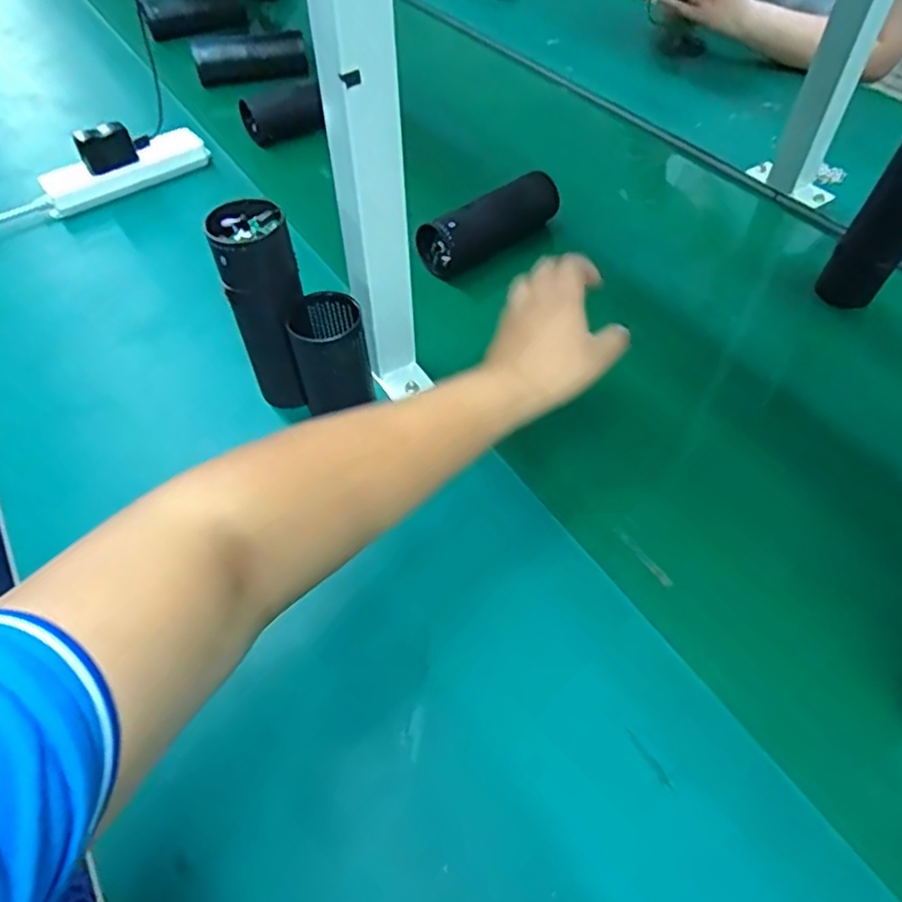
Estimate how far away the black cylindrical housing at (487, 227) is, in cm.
69.3
